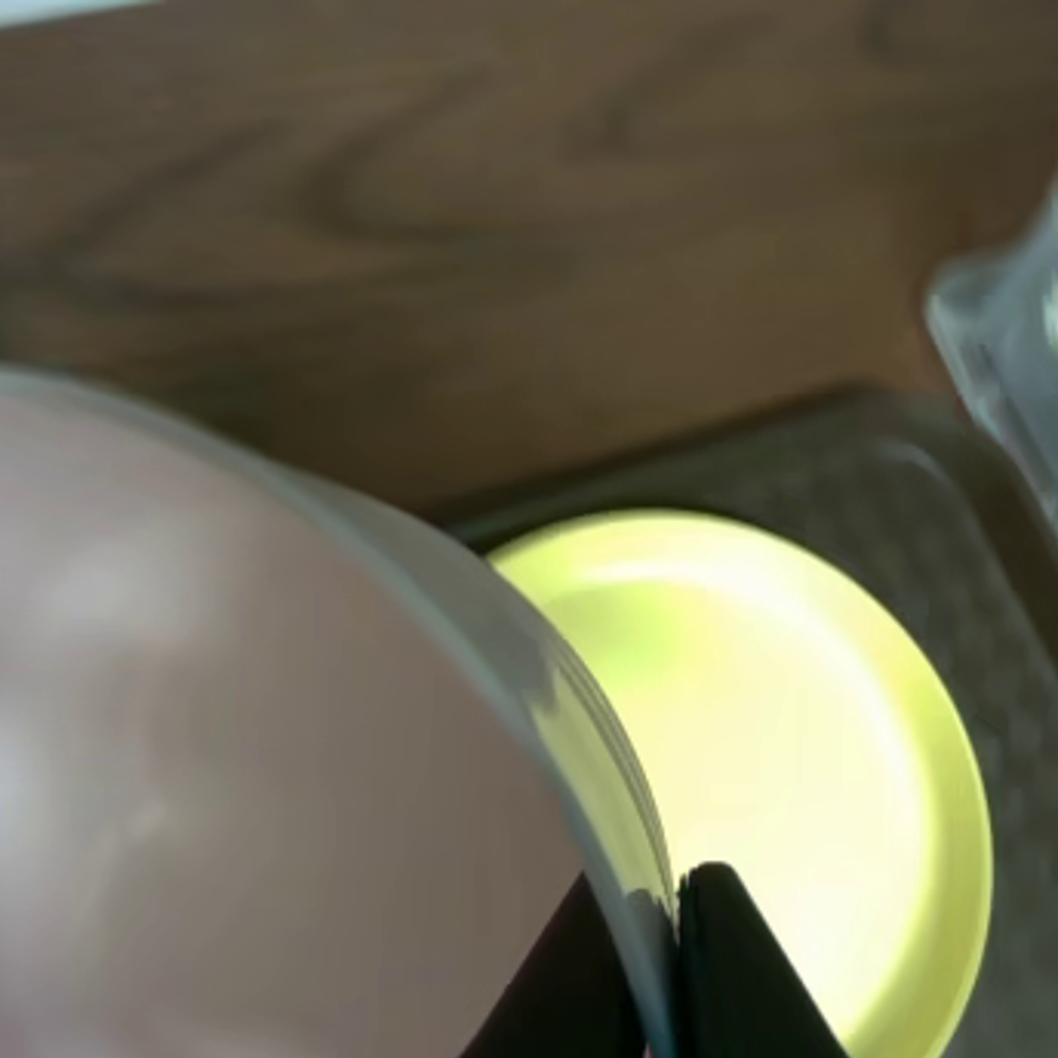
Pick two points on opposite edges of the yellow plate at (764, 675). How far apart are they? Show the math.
Real size ≈ 17.3 cm
Edge pixels: (651, 511), (955, 1024)
Apparent size = √((955 − 651)² + (1024 − 511)²) = 596 px
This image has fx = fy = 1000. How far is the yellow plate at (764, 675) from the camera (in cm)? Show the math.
Distance from the camera = focal length × real size ÷ apparent size = 1000 × 17.3 ÷ 596 = 29.0 cm
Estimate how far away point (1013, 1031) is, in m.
0.294
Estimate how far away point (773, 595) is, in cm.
32.0
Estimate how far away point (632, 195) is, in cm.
37.3
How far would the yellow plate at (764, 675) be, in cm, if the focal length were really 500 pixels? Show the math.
Distance from the camera = focal length × real size ÷ apparent size = 500 × 17.3 ÷ 596 = 14.5 cm
